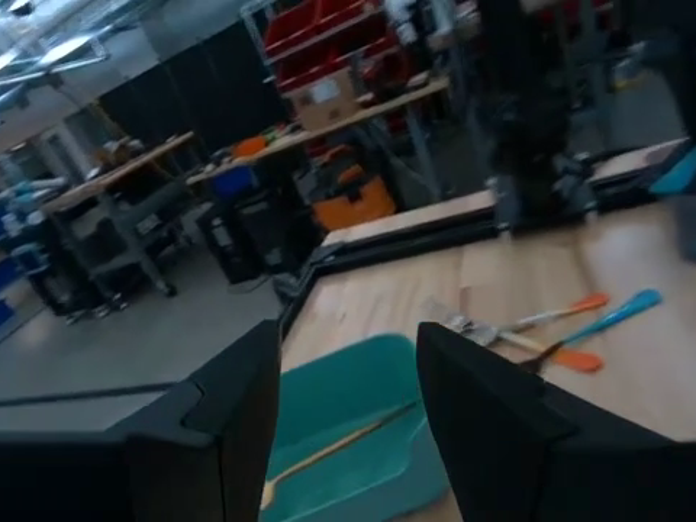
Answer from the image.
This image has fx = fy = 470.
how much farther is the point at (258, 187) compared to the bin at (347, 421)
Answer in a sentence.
Measured from the camera, the point at (258, 187) sits behind the bin at (347, 421) by 9.4 feet.

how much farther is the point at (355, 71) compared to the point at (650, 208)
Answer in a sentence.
Measured from the camera, the point at (355, 71) sits behind the point at (650, 208) by 7.7 feet.

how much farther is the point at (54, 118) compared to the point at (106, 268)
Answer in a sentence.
Measured from the camera, the point at (54, 118) sits behind the point at (106, 268) by 3.6 feet.

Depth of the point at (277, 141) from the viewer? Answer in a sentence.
From the lens, the point at (277, 141) is about 10.2 feet away.

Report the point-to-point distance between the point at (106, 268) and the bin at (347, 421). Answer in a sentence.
The vector from the point at (106, 268) to the bin at (347, 421) has a length of 12.8 feet.

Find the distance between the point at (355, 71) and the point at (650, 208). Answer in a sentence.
Measured in 3D, the distance from the point at (355, 71) to the point at (650, 208) is 8.6 feet.

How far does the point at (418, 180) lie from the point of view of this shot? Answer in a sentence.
The point at (418, 180) appears at a camera distance of 10.8 feet.

